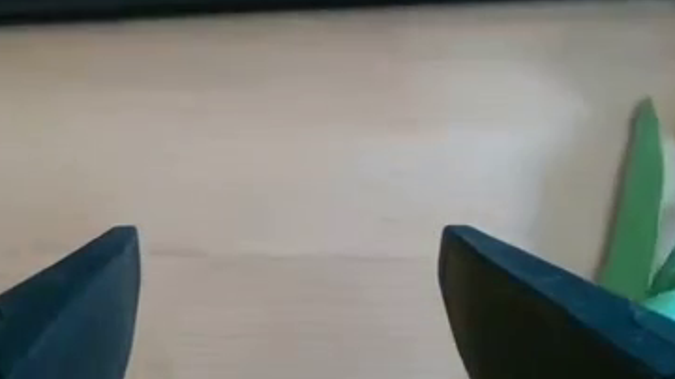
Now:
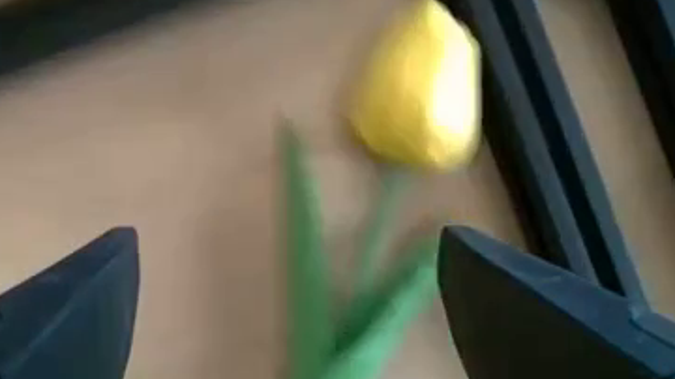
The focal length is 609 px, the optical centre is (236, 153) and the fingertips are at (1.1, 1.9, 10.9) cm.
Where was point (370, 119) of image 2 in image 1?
out of view
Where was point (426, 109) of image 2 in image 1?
out of view
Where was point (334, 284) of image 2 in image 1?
[663, 246]
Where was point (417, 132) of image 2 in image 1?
out of view
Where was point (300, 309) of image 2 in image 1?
[622, 255]
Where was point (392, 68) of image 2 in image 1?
out of view
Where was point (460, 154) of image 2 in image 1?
out of view
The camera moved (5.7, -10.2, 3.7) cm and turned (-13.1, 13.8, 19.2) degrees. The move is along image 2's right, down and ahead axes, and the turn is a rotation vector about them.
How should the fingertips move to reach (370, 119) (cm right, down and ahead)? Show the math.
Same point in image 1: out of view, so can't triangulate
Depth: about 19.7 cm
Right of the camera = (x - centre x) * depth / focal length = (370 - 236) * 19.7 / 609 = 4.3 cm
Down from the camera = (y - centre y) * depth / focal length = (119 - 153) * 19.7 / 609 = -1.1 cm
From the fingertips = (right, down, depth) - fingertips = (4.3, -1.1, 19.7) - (1.1, 1.9, 10.9) = (3.2, -3.0, 8.8) cm
Between the fingers? no
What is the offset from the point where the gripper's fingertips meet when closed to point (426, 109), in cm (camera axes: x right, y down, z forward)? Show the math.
Same point in image 1: out of view, so can't triangulate
Depth: about 18.6 cm
Right of the camera = (x - centre x) * depth / focal length = (426 - 236) * 18.6 / 609 = 5.8 cm
Down from the camera = (y - centre y) * depth / focal length = (109 - 153) * 18.6 / 609 = -1.3 cm
From the fingertips = (right, down, depth) - fingertips = (5.8, -1.3, 18.6) - (1.1, 1.9, 10.9) = (4.7, -3.2, 7.7) cm
Between the fingers? no
